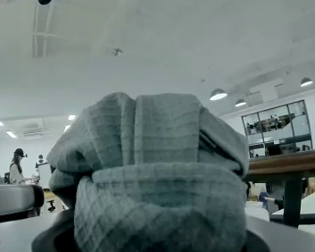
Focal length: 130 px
what depth is pixel (47, 87) at
Reply in plain English. It's about 2.17 metres away.
What distance separates pixel (68, 69) from the camera? Reply in plain English. 2.43 metres, roughly.
Order pixel (274, 168) and pixel (165, 45) by distance to the camera: which is closest? Reply in plain English. It's pixel (274, 168).
As seen in the photo, which lies farther from the camera: pixel (234, 61) or pixel (57, 87)? Reply in plain English. Farther: pixel (234, 61)
Taking 2.1 metres as the threshold, is pixel (120, 81) beyond it from the camera? Yes.
Can you estimate how far pixel (68, 69) is from pixel (47, 87)? Reply in plain English. Estimated: 0.58 metres.
Determine the distance from pixel (274, 168) to pixel (234, 61). Reply in plain English. 4.64 metres or so.
